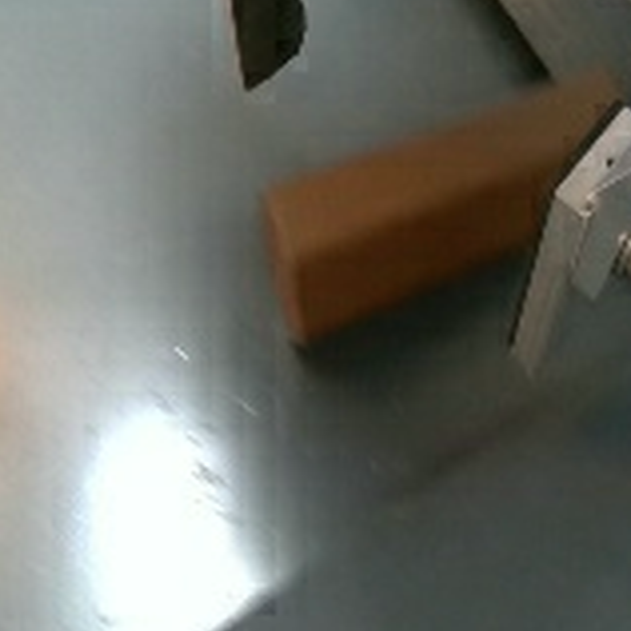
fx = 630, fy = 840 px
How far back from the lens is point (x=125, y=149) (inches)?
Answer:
7.4 inches
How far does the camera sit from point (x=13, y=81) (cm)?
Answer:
19.8 centimetres
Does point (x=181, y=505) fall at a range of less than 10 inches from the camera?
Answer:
yes
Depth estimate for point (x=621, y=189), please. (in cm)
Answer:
9.4 centimetres
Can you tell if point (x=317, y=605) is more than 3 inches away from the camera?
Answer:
yes
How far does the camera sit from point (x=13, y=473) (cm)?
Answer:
15.2 centimetres
